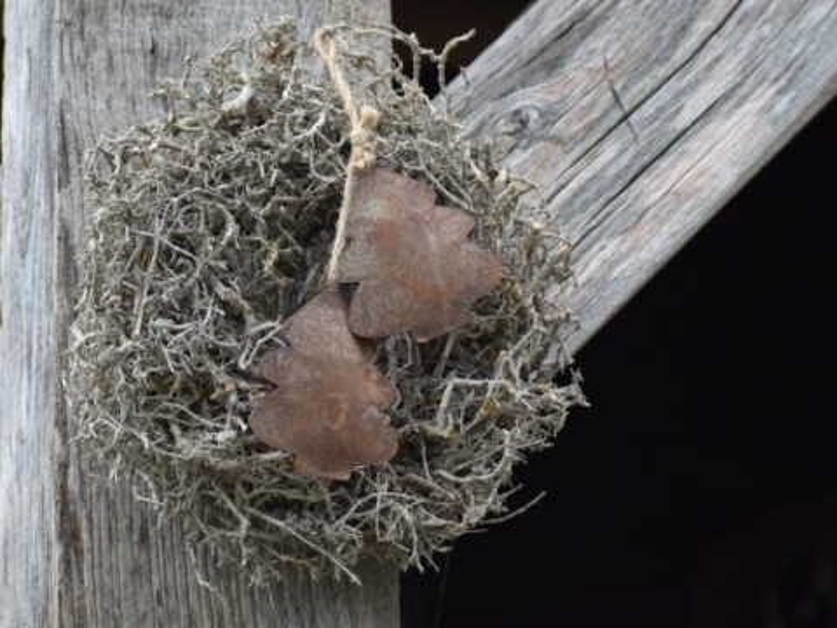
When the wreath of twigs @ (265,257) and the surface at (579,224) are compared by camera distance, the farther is the surface at (579,224).
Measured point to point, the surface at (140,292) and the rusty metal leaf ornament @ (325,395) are 10 centimetres apart.
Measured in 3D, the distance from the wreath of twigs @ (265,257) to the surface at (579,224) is 23 centimetres.
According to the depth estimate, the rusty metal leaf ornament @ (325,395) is 106 centimetres from the camera.
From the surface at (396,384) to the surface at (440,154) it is 12 centimetres.
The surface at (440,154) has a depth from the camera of 112 centimetres.
